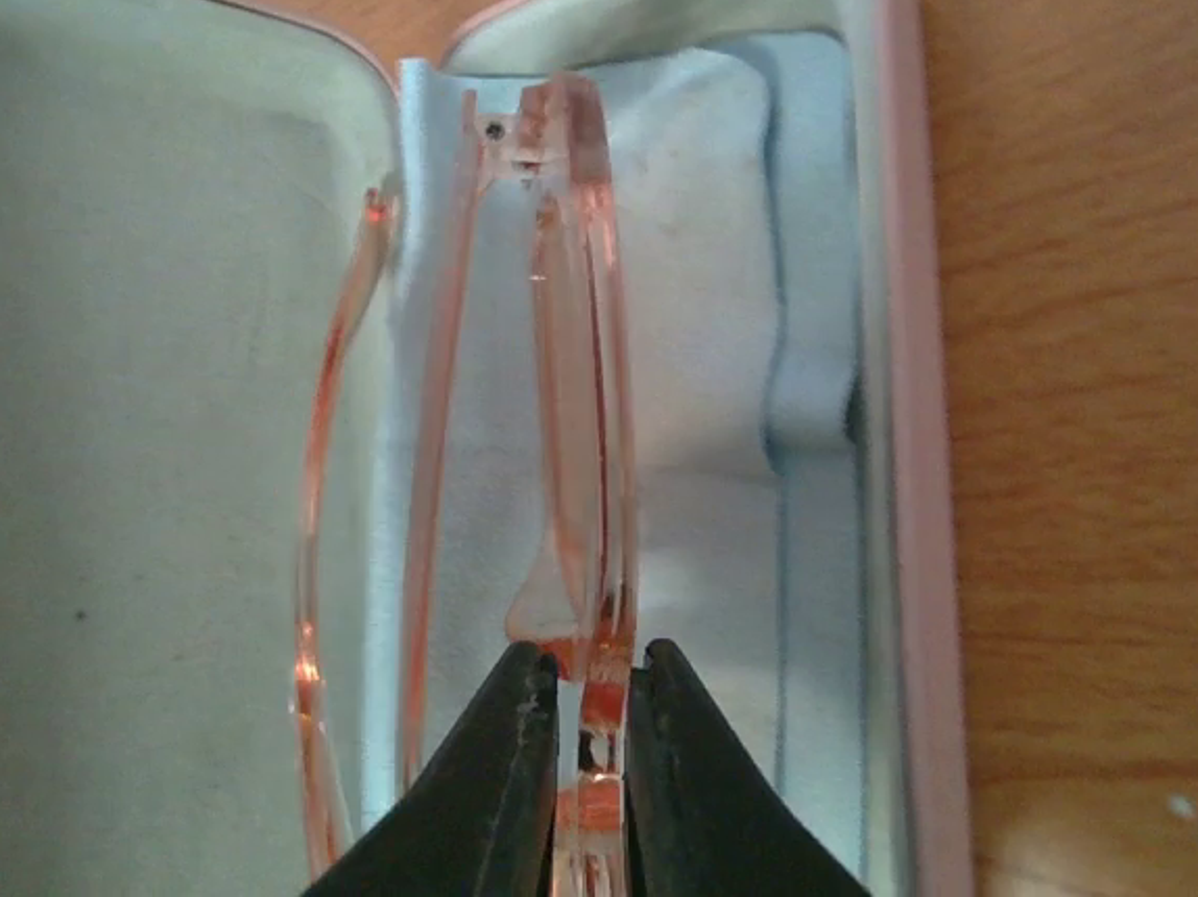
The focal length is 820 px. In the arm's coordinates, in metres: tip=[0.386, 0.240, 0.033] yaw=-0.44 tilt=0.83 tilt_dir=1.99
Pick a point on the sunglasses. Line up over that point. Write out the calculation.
Sunglasses: pixel (574, 376)
Spot straight below the gripper: (590, 670)
Error right in the picture ≈ -0.012 m
Error up in the picture ≈ 0.035 m
Picture right, in the arm's axes = (cos(yaw), sin(yaw)) = (cos(-0.44), sin(-0.44)) = (0.905, -0.426)
Picture up, in the arm's axes = (-sin(yaw), cos(yaw)) = (0.426, 0.905)
Move = error right × picture right + error up × picture up = -0.012 × (0.905, -0.426) + 0.035 × (0.426, 0.905) = (0.004, 0.037) m
New position = tip + move = (0.386, 0.240) + (0.004, 0.037) = (0.390, 0.277) m
Length of the move = √(0.004² + 0.037²) = 0.037 m
Lined up already (within 0.02 m)? 0.037 ≥ 0.02, so no
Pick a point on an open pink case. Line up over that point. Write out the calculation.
Open pink case: pixel (908, 416)
Spot straight below the gripper: (590, 670)
Error right in the picture ≈ 0.032 m
Error up in the picture ≈ 0.030 m
Picture right, in the arm's axes = (cos(yaw), sin(yaw)) = (cos(-0.44), sin(-0.44)) = (0.905, -0.426)
Picture up, in the arm's axes = (-sin(yaw), cos(yaw)) = (0.426, 0.905)
Move = error right × picture right + error up × picture up = 0.032 × (0.905, -0.426) + 0.030 × (0.426, 0.905) = (0.042, 0.014) m
New position = tip + move = (0.386, 0.240) + (0.042, 0.014) = (0.428, 0.254) m
Length of the move = √(0.042² + 0.014²) = 0.044 m
Lined up already (within 0.02 m)? 0.044 ≥ 0.02, so no
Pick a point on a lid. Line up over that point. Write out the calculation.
Lid: pixel (120, 316)
Spot straight below the gripper: (590, 670)
Error right in the picture ≈ -0.044 m
Error up in the picture ≈ 0.042 m
Picture right, in the arm's axes = (cos(yaw), sin(yaw)) = (cos(-0.44), sin(-0.44)) = (0.905, -0.426)
Picture up, in the arm's axes = (-sin(yaw), cos(yaw)) = (0.426, 0.905)
Move = error right × picture right + error up × picture up = -0.044 × (0.905, -0.426) + 0.042 × (0.426, 0.905) = (-0.022, 0.057) m
New position = tip + move = (0.386, 0.240) + (-0.022, 0.057) = (0.364, 0.297) m
Length of the move = √((-0.022)² + 0.057²) = 0.061 m
Lined up already (within 0.02 m)? 0.061 ≥ 0.02, so no
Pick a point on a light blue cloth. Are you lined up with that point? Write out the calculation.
Light blue cloth: pixel (712, 316)
Spot straight below the gripper: (590, 670)
Error right in the picture ≈ 0.008 m
Error up in the picture ≈ 0.041 m
Picture right, in the arm's axes = (cos(yaw), sin(yaw)) = (cos(-0.44), sin(-0.44)) = (0.905, -0.426)
Picture up, in the arm's axes = (-sin(yaw), cos(yaw)) = (0.426, 0.905)
Move = error right × picture right + error up × picture up = 0.008 × (0.905, -0.426) + 0.041 × (0.426, 0.905) = (0.025, 0.034) m
New position = tip + move = (0.386, 0.240) + (0.025, 0.034) = (0.411, 0.274) m
Length of the move = √(0.025² + 0.034²) = 0.042 m
Lined up (within 0.02 m)? 0.042 ≥ 0.02, so no
